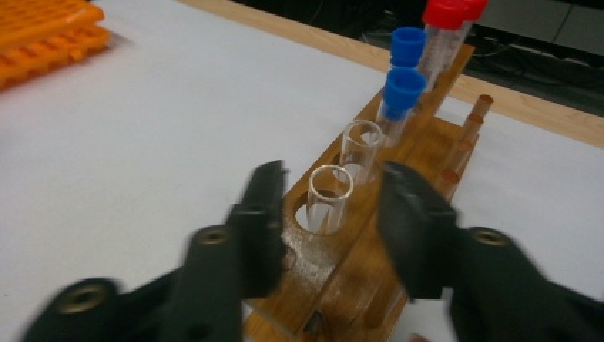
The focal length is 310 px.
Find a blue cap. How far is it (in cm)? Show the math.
Pixel: (405, 46)
Opposite edges: (391, 47), (423, 47)
Apparent span = 423 - 391 = 32 px
True span: about 1.5 cm
Depth = focal length * true span / apparent span = 310 * 1.5 / 32 = 14.5 cm
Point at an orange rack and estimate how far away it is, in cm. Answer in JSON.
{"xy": [51, 34], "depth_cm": 33.7}
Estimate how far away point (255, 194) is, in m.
0.08
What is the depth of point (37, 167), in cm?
25.5
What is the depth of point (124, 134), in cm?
28.6
